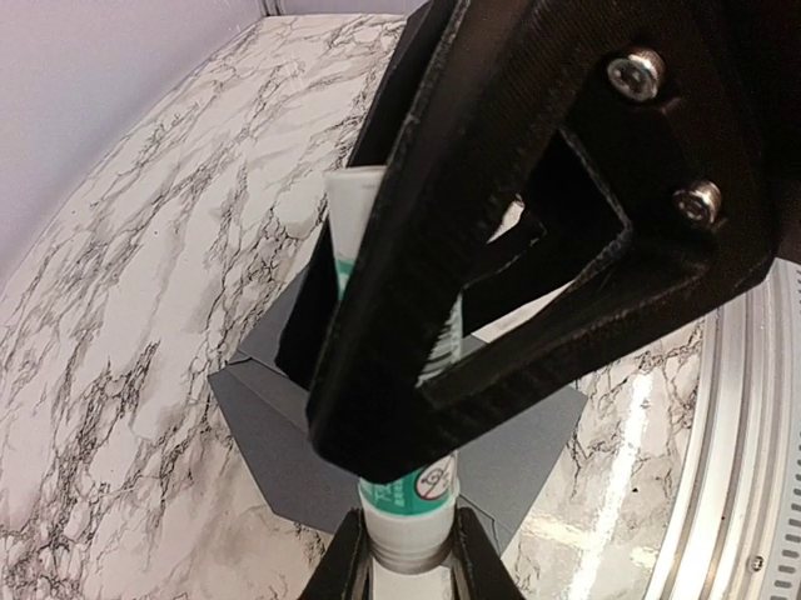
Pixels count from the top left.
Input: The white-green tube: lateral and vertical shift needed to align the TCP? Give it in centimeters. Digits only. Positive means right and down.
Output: [-0.1, -2.0]
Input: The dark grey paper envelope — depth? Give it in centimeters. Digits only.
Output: 22.7
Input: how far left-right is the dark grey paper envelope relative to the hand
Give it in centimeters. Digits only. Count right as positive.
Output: +5.4
